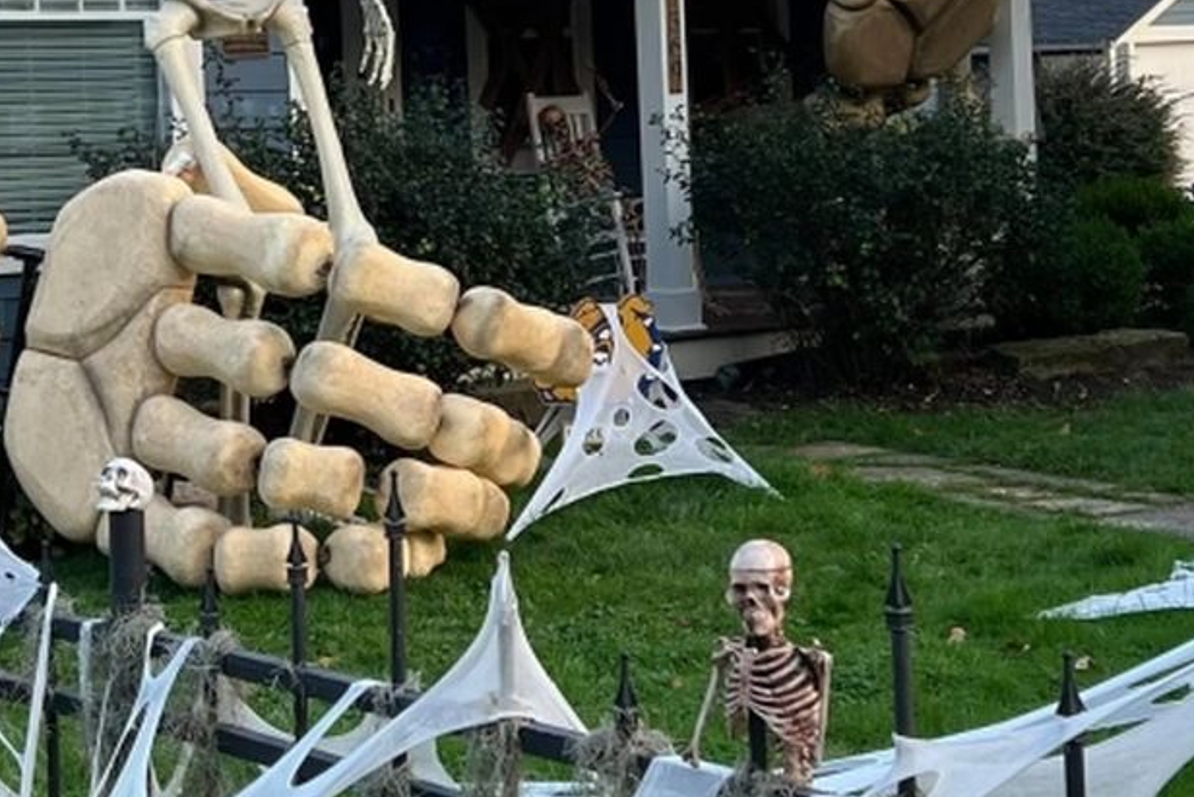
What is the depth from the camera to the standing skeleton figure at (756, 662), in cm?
338.3
